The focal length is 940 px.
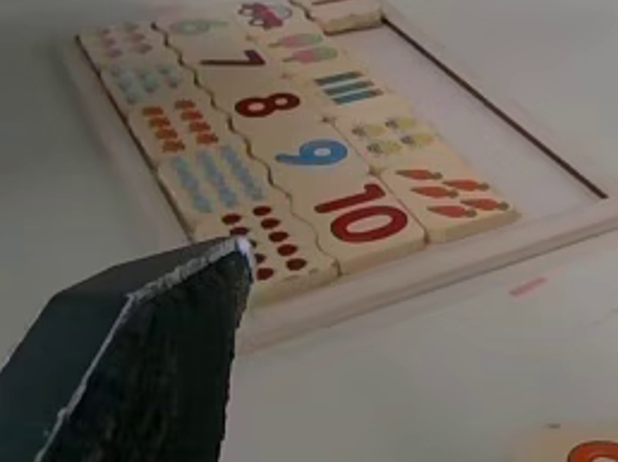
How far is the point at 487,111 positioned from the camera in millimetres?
310

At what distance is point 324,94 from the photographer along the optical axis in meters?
0.320

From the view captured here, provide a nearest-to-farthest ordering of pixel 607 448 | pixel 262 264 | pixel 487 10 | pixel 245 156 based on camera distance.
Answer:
1. pixel 607 448
2. pixel 262 264
3. pixel 245 156
4. pixel 487 10

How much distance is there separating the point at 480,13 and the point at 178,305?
31.9 cm

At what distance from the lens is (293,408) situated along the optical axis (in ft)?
0.682

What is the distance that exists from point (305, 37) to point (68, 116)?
0.299 feet

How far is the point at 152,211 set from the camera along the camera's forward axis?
10.70 inches

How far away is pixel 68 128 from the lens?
0.318 meters

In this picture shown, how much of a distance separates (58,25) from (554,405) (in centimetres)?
27.1

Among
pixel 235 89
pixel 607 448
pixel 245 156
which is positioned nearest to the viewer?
pixel 607 448

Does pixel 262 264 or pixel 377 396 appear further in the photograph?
pixel 262 264

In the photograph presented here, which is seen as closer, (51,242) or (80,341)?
(80,341)

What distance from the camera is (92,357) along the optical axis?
7.2cm

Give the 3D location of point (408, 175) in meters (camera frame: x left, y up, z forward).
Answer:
(-0.029, 0.016, 0.275)

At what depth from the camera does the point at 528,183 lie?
272 mm

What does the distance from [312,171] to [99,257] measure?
0.064 m

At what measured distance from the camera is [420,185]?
27.0 cm

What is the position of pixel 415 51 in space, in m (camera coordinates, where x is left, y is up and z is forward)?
(-0.040, 0.068, 0.354)

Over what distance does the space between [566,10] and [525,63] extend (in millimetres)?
55

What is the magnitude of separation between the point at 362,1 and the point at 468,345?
203mm

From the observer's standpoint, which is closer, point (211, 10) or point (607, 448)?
point (607, 448)

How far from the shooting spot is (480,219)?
25.4cm

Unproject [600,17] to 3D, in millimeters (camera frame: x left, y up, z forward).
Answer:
(-119, 88, 371)
